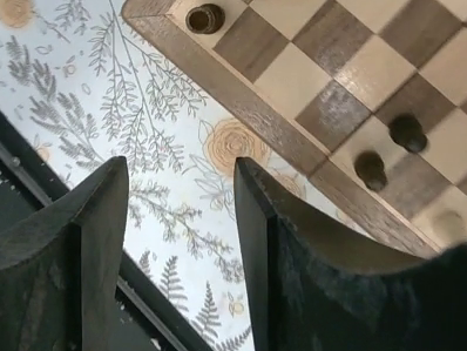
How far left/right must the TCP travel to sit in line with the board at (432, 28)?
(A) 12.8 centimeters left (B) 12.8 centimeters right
B
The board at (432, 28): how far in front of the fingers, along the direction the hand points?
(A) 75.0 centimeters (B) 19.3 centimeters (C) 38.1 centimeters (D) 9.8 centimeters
D
